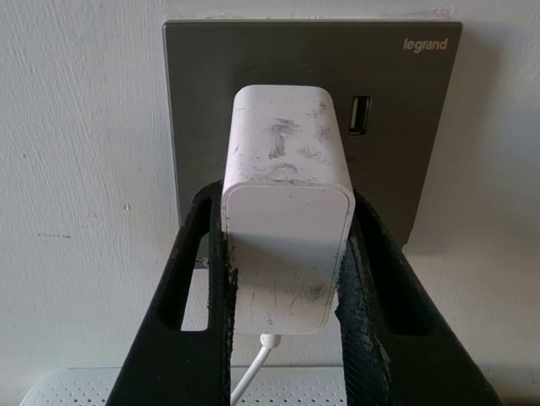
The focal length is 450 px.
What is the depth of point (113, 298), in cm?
19.7
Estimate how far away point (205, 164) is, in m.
0.157
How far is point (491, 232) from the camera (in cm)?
18.1
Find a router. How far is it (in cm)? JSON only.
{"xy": [61, 404], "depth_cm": 20.2}
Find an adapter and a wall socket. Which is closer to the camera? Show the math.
Adapter: at (286, 205), depth ≈ 10.1 cm
Wall socket: at (404, 100), depth ≈ 14.4 cm
Comparison: 10.1 < 14.4
Closer to the camera: adapter
